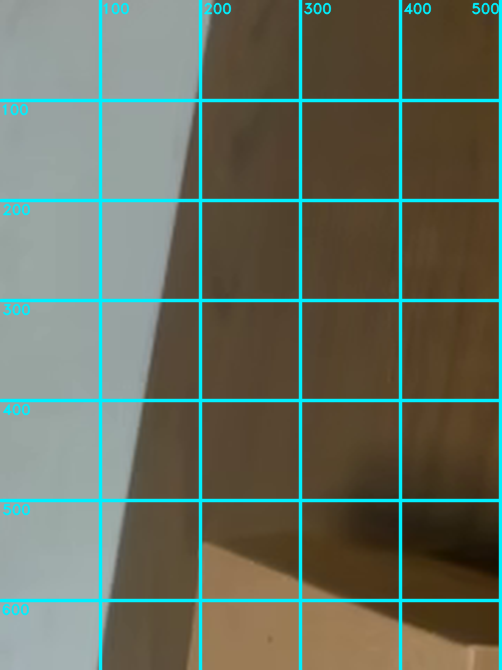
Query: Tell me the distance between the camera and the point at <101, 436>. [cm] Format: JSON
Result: {"result_cm": 61.6}
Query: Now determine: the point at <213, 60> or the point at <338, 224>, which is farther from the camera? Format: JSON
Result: {"result": "point at <213, 60>"}
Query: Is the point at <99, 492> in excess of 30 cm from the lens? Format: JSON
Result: {"result": true}
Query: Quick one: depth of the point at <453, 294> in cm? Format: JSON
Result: {"result_cm": 37.2}
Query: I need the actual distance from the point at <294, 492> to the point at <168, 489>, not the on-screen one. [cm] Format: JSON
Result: {"result_cm": 14.8}
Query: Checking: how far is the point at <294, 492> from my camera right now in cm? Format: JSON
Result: {"result_cm": 44.9}
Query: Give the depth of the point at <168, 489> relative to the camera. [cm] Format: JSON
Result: {"result_cm": 57.5}
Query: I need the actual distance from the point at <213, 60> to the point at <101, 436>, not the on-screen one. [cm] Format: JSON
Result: {"result_cm": 26.5}
